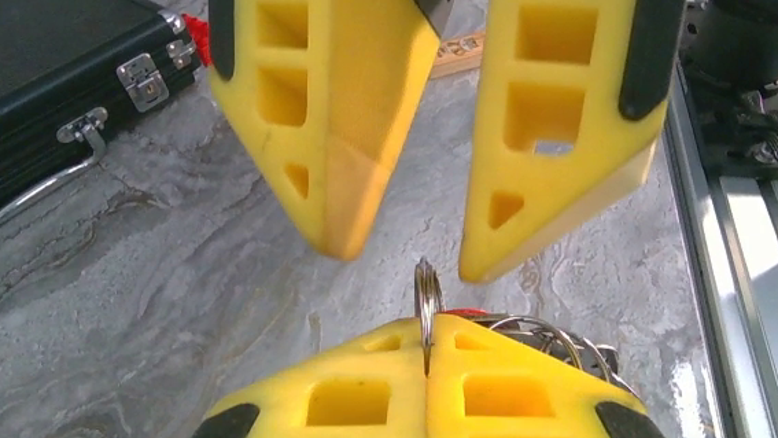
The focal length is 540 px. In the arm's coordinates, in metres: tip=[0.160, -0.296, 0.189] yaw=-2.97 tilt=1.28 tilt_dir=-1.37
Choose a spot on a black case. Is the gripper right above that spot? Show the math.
Black case: at (52, 89)
Where the gripper would land: below the picture
Error right in the picture ≈ -0.257 m
Error up in the picture ≈ 0.241 m
Picture right, in the arm's axes = (cos(yaw), sin(yaw)) = (cos(-2.97), sin(-2.97)) = (-0.985, -0.171)
Picture up, in the arm's axes = (-sin(yaw), cos(yaw)) = (0.171, -0.985)
Move = error right · picture right + error up · picture up = -0.257 · (-0.985, -0.171) + 0.241 · (0.171, -0.985) = (0.294, -0.193) m
New position = tip + move = (0.160, -0.296) + (0.294, -0.193) = (0.454, -0.489) m
Distance to move = √(0.294² + (-0.193)²) = 0.352 m
Lined up (within 0.02 m)? 0.352 ≥ 0.02, so no
